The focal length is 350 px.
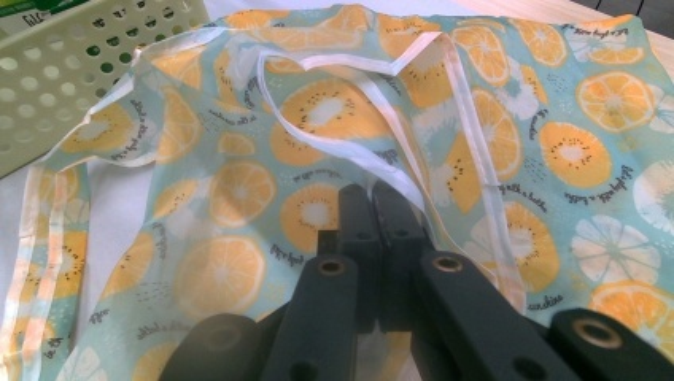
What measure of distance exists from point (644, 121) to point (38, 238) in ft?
1.300

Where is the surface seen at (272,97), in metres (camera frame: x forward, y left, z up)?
(0.182, 0.033, 0.049)

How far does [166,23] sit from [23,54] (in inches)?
3.59

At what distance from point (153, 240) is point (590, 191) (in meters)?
0.257

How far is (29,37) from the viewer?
0.212m

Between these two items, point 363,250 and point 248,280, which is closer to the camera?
point 363,250

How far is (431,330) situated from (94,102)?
0.297 meters

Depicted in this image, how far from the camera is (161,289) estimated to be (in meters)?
0.192

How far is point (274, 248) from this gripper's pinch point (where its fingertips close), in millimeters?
106

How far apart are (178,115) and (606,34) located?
12.03 inches

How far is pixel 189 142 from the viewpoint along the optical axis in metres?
0.218

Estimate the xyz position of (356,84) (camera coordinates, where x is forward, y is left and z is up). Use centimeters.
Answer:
(17.5, -1.1, 5.4)

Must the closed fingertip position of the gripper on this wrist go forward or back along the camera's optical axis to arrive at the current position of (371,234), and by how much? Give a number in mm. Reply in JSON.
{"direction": "back", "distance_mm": 27}

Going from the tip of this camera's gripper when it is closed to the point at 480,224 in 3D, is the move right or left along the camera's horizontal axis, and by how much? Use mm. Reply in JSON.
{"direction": "right", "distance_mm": 67}

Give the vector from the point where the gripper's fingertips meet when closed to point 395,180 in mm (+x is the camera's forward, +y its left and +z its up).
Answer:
(14, -13, 12)

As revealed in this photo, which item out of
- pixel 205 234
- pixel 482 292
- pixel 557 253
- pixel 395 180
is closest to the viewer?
pixel 482 292

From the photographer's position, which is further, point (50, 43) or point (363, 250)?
point (50, 43)

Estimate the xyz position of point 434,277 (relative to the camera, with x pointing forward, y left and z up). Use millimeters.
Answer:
(69, -20, -17)

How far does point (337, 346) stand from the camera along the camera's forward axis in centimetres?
5.3

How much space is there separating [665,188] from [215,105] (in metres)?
0.260

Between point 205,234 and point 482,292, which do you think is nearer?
point 482,292

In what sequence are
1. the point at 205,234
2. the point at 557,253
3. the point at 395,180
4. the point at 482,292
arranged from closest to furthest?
the point at 482,292 < the point at 395,180 < the point at 557,253 < the point at 205,234

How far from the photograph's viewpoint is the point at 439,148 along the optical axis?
0.195 meters

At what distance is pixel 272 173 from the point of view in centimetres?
22.8

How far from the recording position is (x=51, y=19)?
0.708 ft

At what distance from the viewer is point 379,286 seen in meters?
0.082

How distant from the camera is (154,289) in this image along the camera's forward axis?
0.191m
